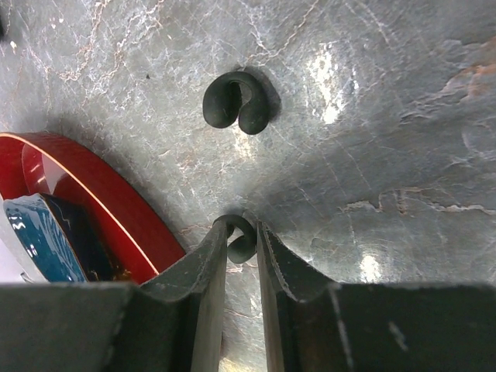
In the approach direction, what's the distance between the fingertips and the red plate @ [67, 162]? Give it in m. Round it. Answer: 0.06 meters.
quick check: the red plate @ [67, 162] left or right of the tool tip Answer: My answer: left.
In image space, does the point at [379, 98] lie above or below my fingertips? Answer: In the picture, the point at [379, 98] is above the fingertips.
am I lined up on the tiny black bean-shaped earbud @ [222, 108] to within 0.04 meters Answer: no
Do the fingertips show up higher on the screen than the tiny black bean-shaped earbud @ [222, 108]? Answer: No.
